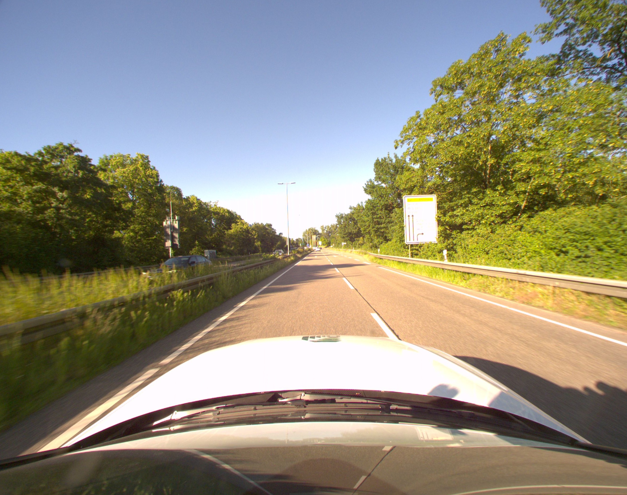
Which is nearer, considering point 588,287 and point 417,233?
point 588,287

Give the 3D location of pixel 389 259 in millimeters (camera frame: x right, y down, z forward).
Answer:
(5577, 1061, 18409)

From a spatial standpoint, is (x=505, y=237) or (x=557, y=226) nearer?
(x=557, y=226)

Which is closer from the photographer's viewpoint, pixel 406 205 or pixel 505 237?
pixel 505 237

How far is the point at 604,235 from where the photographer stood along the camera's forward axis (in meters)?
6.70

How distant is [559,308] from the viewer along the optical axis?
5067 mm

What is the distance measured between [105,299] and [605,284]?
9236 mm

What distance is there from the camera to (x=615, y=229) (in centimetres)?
662

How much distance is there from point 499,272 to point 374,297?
158 inches

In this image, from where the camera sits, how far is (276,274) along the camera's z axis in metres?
13.7

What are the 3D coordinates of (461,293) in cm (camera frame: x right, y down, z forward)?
(444, 144, 724)

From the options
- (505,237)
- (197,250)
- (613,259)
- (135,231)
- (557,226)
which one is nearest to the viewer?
(613,259)

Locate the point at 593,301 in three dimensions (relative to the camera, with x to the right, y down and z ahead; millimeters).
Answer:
(5406, 1069, 4604)

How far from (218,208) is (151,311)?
70319mm

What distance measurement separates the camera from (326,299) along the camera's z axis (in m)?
6.88

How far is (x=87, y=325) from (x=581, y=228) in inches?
470

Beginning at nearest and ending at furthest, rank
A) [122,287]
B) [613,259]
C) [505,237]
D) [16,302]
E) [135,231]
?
[16,302], [122,287], [613,259], [505,237], [135,231]

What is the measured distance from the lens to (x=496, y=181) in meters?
15.2

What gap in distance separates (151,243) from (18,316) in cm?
2964

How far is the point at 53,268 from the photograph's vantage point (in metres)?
14.6

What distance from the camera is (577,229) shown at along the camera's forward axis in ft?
23.9

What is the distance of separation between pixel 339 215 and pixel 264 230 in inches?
1038

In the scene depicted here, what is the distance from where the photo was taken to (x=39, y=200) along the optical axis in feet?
49.3
